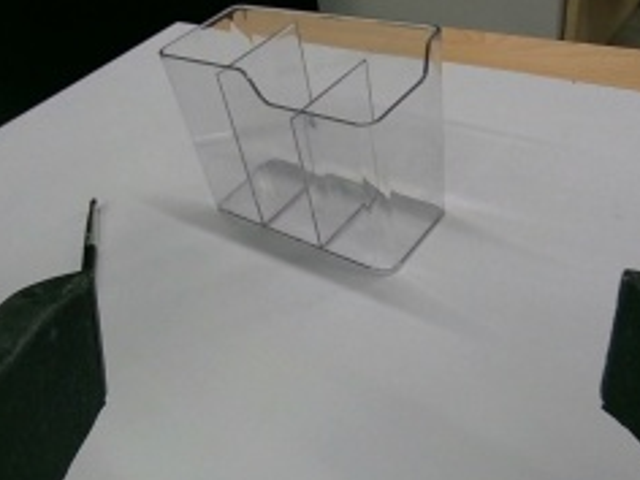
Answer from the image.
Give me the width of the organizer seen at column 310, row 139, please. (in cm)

13.0 centimetres

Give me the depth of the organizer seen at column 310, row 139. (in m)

0.257 metres

